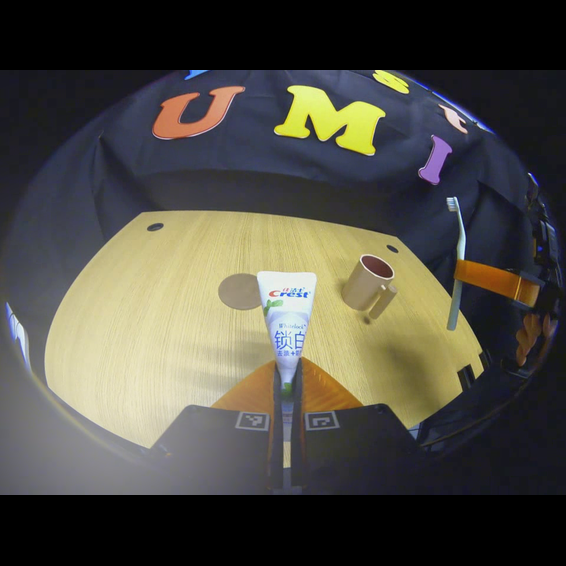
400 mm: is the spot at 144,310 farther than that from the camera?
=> no
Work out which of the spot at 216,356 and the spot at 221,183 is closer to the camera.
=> the spot at 216,356
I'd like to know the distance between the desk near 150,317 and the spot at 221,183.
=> 481 mm
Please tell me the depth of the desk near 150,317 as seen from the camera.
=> 235 mm
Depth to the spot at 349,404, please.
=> 70 mm
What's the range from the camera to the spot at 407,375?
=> 229 mm
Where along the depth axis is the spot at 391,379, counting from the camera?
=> 224 mm
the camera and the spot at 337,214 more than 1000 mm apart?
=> no
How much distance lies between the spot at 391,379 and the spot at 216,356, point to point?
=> 265 mm
